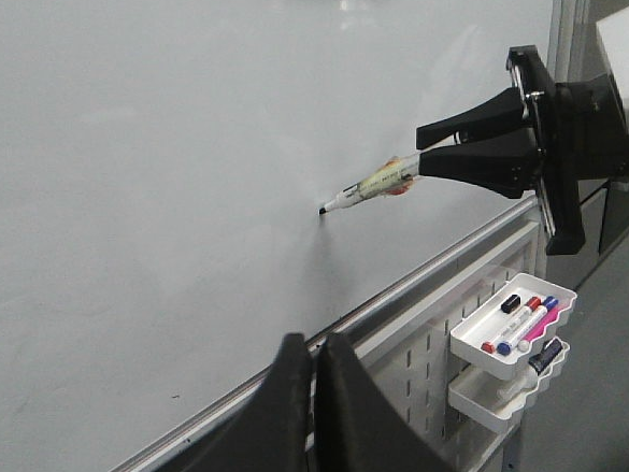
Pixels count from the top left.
1. From this vantage point, how far off is pixel x=445, y=442?
29.2 inches
2. Quick one: depth of pixel x=24, y=252?
10.8 inches
3. I need to know: is pixel x=156, y=251 nearer the camera than pixel x=19, y=191 is?
no
4. So how far away from us is pixel x=143, y=106 in this picture?
11.8 inches
